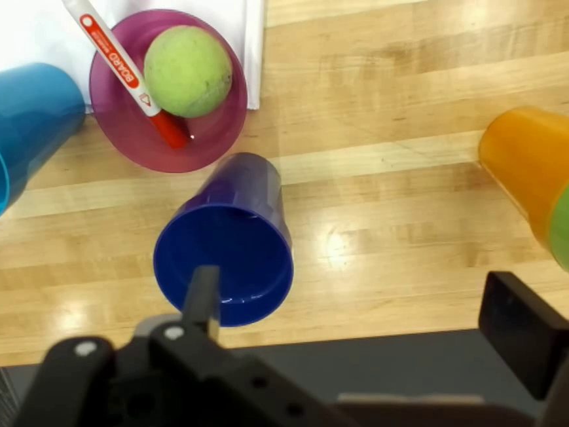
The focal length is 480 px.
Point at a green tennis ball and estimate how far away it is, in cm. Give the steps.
Location: (188, 71)
Endpoints: (188, 26), (188, 117)
Size in pixels = 117 − 26 = 91 px
Actual size ≈ 6.1 cm
Depth = focal length × actual size / size in pixels = 480 × 6.1 / 91 = 32.2 cm
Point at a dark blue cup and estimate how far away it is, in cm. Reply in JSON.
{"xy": [220, 240], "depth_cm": 35.8}
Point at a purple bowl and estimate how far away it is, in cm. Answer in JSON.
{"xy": [126, 126], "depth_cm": 38.6}
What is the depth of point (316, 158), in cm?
41.4
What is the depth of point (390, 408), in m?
0.095
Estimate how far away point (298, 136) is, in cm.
40.7
